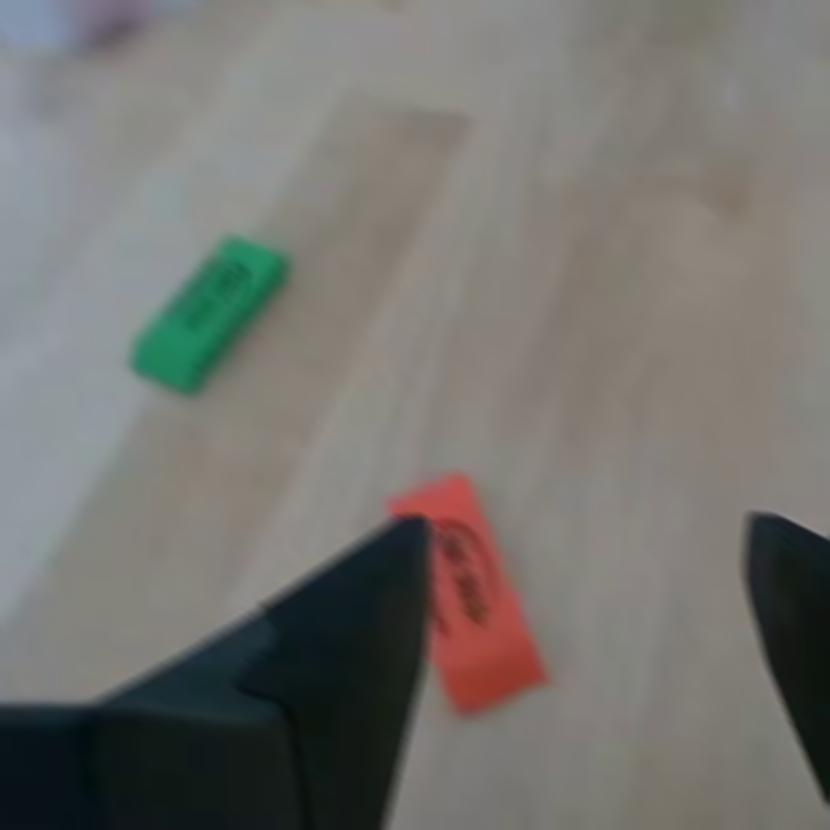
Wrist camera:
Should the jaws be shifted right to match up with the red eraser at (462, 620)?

No

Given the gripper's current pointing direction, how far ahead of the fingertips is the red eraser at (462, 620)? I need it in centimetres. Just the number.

3.6

